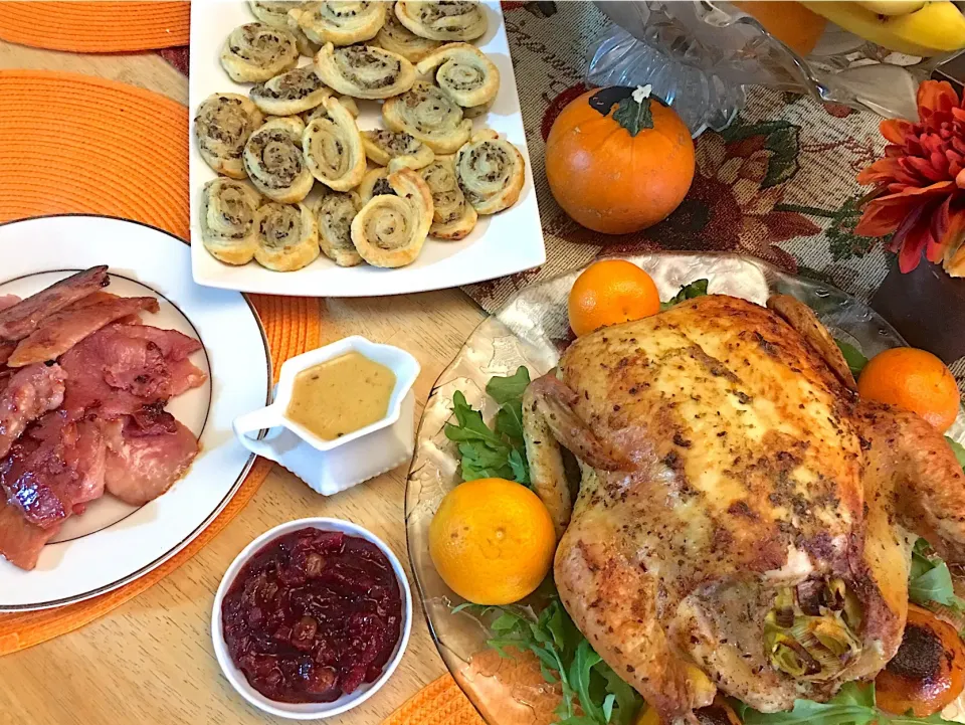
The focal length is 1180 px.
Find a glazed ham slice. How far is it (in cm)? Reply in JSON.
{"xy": [75, 327], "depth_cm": 65.4}
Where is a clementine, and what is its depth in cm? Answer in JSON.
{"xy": [492, 541], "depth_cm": 55.7}
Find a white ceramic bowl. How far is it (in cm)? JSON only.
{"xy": [308, 707], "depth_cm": 57.6}
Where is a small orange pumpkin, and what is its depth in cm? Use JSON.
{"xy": [618, 160], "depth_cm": 69.4}
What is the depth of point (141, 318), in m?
0.689
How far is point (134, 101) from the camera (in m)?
0.775
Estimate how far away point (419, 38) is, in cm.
77.6
